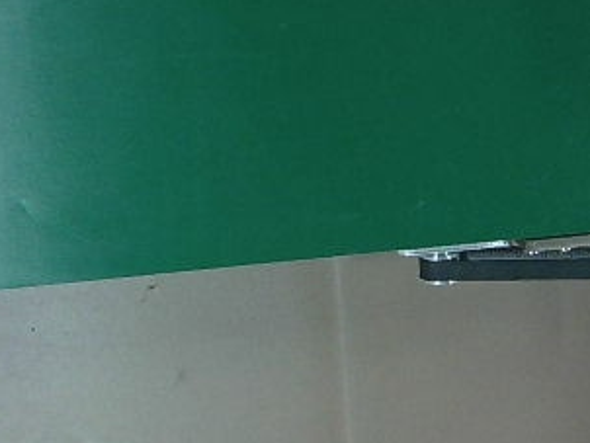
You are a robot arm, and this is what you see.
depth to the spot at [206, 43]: 377 mm
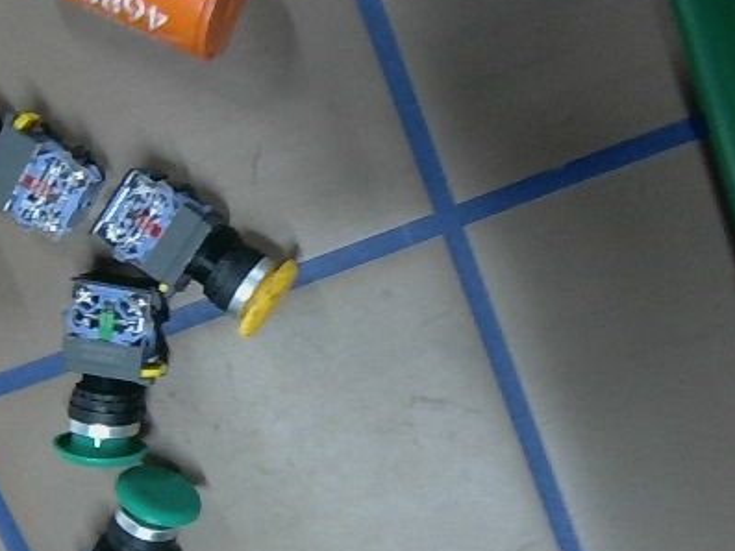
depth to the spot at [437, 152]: 369 mm
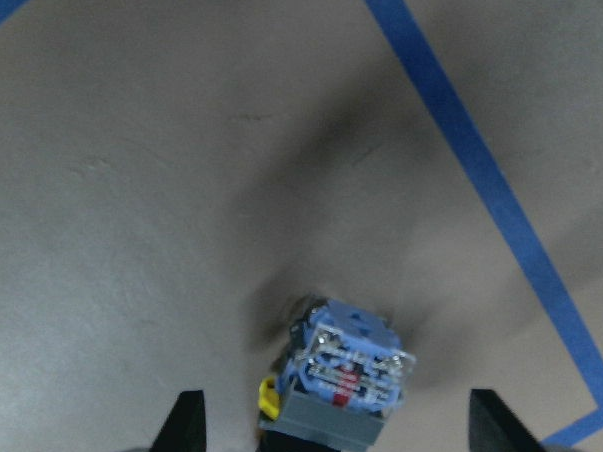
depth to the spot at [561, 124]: 149 mm
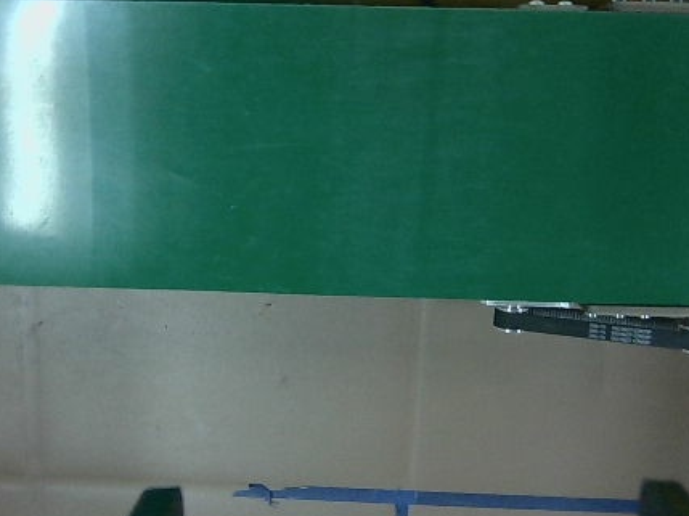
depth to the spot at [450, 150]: 375 mm
